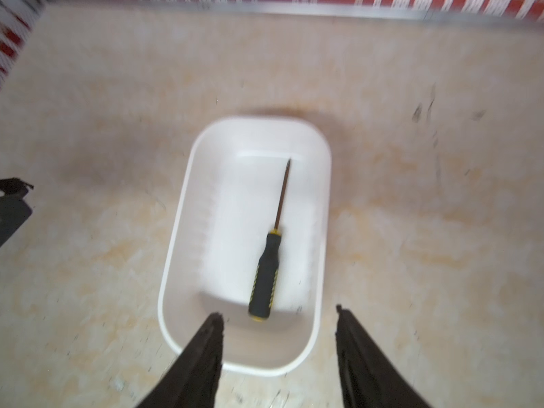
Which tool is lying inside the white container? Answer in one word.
Screwdriver
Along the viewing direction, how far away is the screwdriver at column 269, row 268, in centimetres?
26.8 cm.
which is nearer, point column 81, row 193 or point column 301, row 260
Point column 301, row 260.
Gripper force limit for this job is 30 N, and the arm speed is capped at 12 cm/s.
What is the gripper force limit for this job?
30 N
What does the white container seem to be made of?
Smooth white plastic
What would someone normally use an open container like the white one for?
It is normally used for holding or storing small items.
